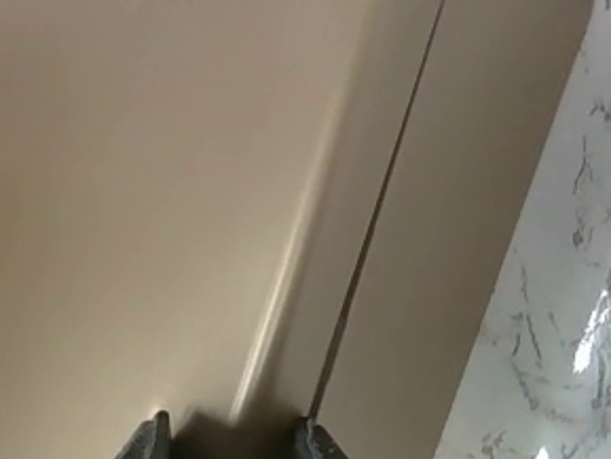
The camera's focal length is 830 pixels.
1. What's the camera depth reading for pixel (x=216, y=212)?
Pixel (x=216, y=212) appears at a camera distance of 14.3 cm.
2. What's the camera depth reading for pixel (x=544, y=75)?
Pixel (x=544, y=75) appears at a camera distance of 17.0 cm.
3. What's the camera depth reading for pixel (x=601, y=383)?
Pixel (x=601, y=383) appears at a camera distance of 16.9 cm.
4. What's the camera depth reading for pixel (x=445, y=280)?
Pixel (x=445, y=280) appears at a camera distance of 16.7 cm.
